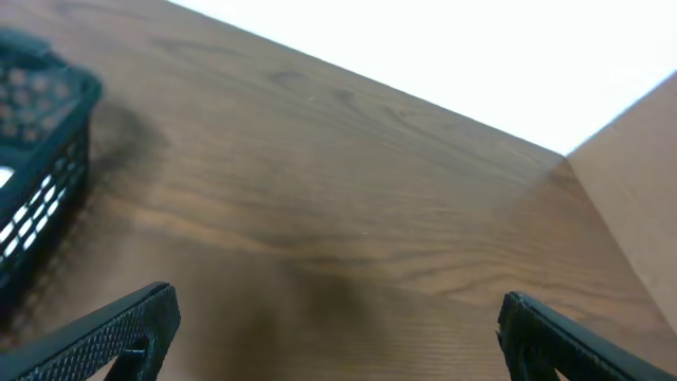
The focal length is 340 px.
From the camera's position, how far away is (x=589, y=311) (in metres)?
0.394

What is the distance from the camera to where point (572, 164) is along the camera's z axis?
0.635 m

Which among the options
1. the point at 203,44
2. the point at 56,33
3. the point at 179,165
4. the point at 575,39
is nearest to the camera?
the point at 179,165

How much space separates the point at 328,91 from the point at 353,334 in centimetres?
32.5

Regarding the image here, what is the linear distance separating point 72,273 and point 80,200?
5.9 cm

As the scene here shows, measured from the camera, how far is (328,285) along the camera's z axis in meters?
0.287

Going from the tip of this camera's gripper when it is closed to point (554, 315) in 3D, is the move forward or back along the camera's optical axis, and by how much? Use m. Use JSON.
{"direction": "back", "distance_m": 0.017}

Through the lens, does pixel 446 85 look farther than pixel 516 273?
Yes

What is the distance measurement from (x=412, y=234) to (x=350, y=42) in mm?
302

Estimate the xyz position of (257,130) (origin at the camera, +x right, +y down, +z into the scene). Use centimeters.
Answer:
(-8.4, -6.3, 37.1)

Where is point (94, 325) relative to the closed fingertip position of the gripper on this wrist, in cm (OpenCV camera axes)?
(-4.9, -0.7, -2.6)

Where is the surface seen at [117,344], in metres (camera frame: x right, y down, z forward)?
(-0.046, 0.033, 0.072)

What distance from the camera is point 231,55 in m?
0.441

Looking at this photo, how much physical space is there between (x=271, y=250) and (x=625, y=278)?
492 millimetres

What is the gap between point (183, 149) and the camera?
1.041 ft

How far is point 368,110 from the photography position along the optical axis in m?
0.483

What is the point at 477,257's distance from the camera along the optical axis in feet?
1.241

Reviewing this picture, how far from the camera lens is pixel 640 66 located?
1.697ft

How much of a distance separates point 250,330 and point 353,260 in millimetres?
110

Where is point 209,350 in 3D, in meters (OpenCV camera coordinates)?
(-0.082, 0.106, 0.223)

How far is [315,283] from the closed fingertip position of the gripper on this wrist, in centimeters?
19.4

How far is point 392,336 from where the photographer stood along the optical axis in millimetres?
280

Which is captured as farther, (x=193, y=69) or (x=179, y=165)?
(x=193, y=69)

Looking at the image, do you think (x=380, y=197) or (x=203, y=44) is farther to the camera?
(x=203, y=44)

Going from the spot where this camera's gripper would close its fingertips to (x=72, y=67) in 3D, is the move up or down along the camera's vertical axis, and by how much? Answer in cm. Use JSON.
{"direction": "up", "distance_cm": 11.1}

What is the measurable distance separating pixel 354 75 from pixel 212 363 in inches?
17.28

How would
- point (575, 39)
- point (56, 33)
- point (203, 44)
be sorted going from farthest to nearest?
point (575, 39), point (203, 44), point (56, 33)
